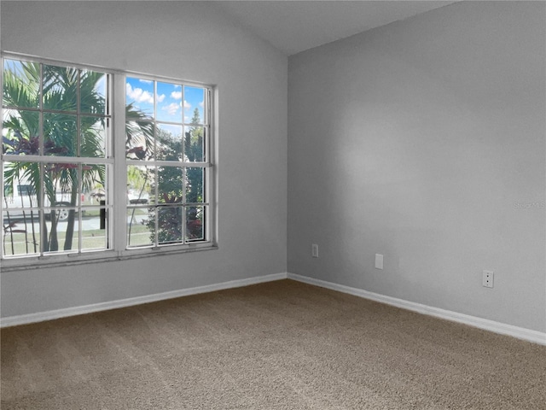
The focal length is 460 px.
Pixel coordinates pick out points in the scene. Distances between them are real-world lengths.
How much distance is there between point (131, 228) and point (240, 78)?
6.02 feet

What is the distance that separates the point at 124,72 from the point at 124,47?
0.66ft

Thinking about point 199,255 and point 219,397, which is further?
point 199,255

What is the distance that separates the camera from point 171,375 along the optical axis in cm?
254

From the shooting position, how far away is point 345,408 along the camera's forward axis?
2.17 m

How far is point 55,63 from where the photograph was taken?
3586 millimetres

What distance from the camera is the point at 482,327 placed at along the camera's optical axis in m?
3.38

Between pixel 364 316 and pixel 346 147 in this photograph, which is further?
pixel 346 147

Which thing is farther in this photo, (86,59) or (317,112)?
(317,112)

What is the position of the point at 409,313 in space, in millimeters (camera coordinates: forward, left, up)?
(3740, -1112, -889)

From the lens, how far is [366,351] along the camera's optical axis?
2.90 m

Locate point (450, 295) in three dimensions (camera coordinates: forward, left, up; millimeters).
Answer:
(3607, -1395, -716)

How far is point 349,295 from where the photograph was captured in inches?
171

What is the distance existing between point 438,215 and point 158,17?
2.93 meters

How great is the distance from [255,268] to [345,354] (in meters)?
2.09

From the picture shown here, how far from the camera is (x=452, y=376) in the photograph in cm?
253

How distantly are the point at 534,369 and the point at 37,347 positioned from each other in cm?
305

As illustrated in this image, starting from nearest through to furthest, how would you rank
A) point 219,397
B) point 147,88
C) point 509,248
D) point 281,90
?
point 219,397
point 509,248
point 147,88
point 281,90

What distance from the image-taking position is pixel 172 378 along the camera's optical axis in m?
2.50

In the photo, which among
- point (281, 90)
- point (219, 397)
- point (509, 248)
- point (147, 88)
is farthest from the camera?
point (281, 90)

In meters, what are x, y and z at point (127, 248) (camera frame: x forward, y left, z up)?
(4.05, 1.29, -0.38)

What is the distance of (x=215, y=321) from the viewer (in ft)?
11.6

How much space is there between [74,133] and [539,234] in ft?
11.7
